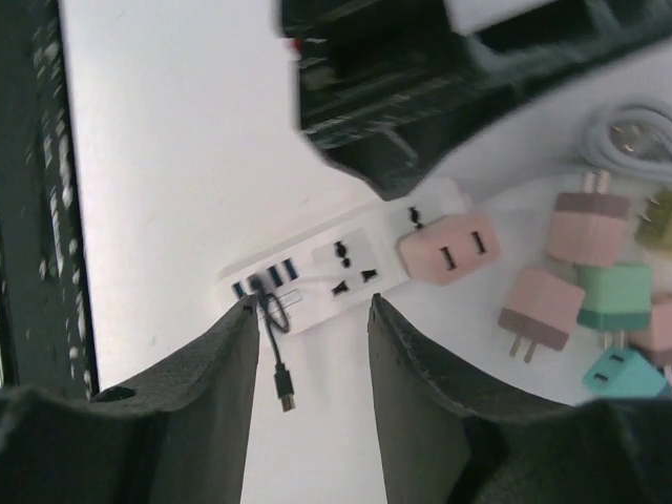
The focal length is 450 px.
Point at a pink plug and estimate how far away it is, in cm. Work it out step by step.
Position in the image: (539, 315)
Edge pixels: (506, 303), (570, 333)
Size in the image = sqrt((570 - 506)^2 + (333 - 303)^2) = 71 px
True size ≈ 4.5 cm
Distance = focal length * true size / size in the image = 450 * 4.5 / 71 = 28.5 cm
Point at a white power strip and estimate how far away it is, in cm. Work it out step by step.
Position in the image: (335, 265)
Edge pixels: (328, 222), (363, 300)
Size in the image = sqrt((363 - 328)^2 + (300 - 222)^2) = 85 px
True size ≈ 5.1 cm
Distance = focal length * true size / size in the image = 450 * 5.1 / 85 = 27.0 cm
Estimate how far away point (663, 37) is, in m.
0.108
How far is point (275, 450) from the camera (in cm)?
30.3
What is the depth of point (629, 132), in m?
0.286
